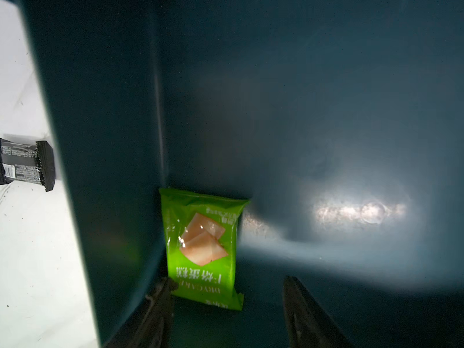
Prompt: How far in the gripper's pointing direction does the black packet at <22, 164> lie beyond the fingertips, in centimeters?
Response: Around 13.8 cm forward.

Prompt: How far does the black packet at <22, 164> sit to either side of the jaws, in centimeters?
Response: 22.3 cm left, approximately.

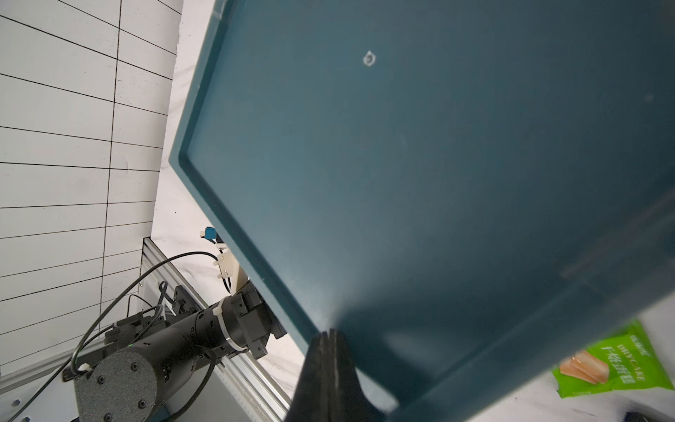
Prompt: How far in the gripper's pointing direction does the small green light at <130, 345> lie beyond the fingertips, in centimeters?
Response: Around 5.0 cm forward.

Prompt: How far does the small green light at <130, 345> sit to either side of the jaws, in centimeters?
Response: 14.7 cm left, approximately.

